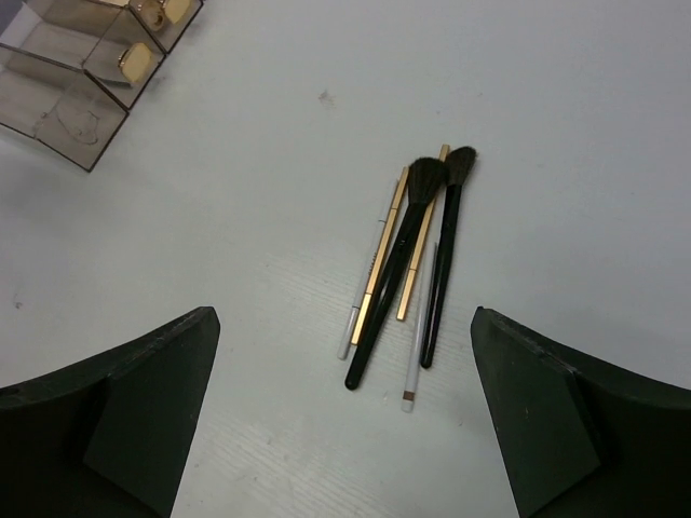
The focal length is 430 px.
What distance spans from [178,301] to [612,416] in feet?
1.143

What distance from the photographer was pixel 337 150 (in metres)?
0.379

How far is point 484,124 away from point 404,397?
231 millimetres

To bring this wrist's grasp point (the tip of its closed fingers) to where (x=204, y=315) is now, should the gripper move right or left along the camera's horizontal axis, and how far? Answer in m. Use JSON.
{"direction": "left", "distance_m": 0.045}

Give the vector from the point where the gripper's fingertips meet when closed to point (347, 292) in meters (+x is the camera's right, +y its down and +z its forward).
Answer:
(0.004, 0.007, 0.185)

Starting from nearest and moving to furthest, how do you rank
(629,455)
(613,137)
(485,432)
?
(629,455), (485,432), (613,137)

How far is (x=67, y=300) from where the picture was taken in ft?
1.283

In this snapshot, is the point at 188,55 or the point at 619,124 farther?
the point at 188,55

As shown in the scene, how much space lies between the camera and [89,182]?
433 millimetres

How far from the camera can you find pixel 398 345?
31.2 centimetres

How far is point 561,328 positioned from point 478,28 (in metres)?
0.279

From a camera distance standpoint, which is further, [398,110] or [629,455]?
[398,110]

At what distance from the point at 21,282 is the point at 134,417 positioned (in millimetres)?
415

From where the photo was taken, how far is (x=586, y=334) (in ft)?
0.941

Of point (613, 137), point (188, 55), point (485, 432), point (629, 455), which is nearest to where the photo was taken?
point (629, 455)

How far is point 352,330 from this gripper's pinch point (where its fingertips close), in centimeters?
17.7

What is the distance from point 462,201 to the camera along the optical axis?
0.338 m

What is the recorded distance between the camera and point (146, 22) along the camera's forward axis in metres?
0.429

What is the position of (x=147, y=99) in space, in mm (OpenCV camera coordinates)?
(-209, -170, 454)

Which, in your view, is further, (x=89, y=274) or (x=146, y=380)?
(x=89, y=274)

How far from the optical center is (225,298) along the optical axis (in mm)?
356

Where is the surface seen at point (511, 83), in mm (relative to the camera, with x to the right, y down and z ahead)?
(146, -150, 363)

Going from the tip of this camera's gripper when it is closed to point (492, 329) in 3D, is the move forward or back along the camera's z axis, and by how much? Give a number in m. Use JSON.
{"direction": "back", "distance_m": 0.023}

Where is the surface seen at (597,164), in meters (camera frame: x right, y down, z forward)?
(0.196, -0.071, 0.323)

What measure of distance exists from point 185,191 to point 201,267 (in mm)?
81

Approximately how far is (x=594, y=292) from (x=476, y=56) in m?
0.229

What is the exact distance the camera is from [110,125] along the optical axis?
1.438 feet
